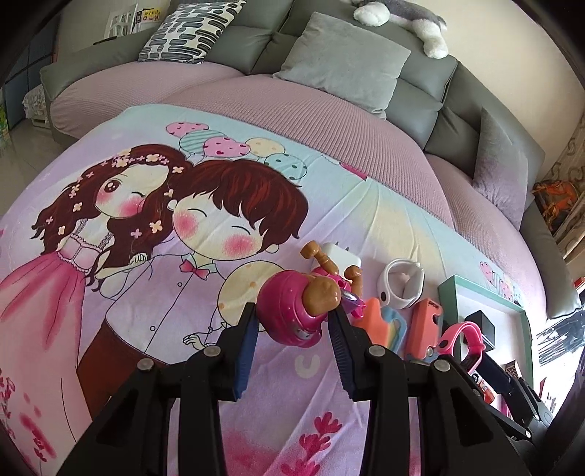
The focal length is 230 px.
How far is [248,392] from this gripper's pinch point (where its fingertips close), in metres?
0.072

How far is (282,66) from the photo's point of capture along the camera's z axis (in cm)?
57.7

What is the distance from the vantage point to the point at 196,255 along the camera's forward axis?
184mm

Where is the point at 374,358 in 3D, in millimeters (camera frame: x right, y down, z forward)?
(30, 38, 71)

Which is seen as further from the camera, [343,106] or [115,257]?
[343,106]

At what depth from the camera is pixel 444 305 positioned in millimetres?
226

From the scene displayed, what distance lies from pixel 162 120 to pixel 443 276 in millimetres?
495

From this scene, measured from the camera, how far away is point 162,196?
0.198m

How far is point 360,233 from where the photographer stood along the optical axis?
255 millimetres

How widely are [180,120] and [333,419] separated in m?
0.431

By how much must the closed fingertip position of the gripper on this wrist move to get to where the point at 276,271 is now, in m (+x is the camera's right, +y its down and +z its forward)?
(-0.013, -0.018, 0.068)

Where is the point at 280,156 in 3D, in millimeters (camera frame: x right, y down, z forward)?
(-15, -134, 295)

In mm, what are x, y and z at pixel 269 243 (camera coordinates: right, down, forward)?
(-21, -8, 210)

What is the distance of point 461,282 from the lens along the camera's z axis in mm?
232

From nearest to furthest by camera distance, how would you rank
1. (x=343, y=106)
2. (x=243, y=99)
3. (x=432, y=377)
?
(x=432, y=377), (x=243, y=99), (x=343, y=106)

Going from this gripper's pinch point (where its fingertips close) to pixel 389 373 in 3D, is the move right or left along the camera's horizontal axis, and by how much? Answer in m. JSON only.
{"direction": "right", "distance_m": 0.033}

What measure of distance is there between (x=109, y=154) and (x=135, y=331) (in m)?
0.238

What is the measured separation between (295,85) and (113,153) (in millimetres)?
594

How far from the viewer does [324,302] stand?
3.97 inches

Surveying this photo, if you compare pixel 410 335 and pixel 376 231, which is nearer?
pixel 410 335

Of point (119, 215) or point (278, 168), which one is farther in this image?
point (278, 168)

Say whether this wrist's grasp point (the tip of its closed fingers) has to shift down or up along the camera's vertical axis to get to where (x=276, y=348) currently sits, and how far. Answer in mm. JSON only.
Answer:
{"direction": "down", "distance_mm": 40}

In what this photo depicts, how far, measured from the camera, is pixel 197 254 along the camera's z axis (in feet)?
0.607

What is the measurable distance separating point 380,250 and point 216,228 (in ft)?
0.599

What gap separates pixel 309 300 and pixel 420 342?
0.157 meters

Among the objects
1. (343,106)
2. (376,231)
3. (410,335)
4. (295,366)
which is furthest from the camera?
(343,106)

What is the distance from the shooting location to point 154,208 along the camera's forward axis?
7.44 inches
